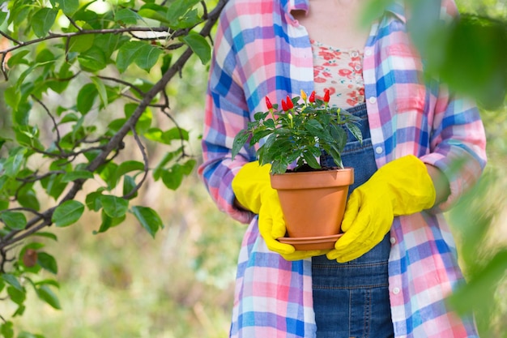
How about the potted plant at [302, 164], does it exceed 0.3 m across?
[A] No
[B] Yes
[A] No

I'd like to know the width of the terracotta flower pot at [313, 201].
[A] 0.18 m
[B] 0.13 m
[B] 0.13 m

Please estimate the real-world length of the pot rim at [313, 179], taking its longest visible dimension.
[A] 0.56 m
[B] 0.13 m
[C] 0.27 m
[B] 0.13 m

Which sits further from the lens, the shirt sleeve at [223, 123] or the pot rim at [313, 179]?
[A] the pot rim
[B] the shirt sleeve
[B] the shirt sleeve

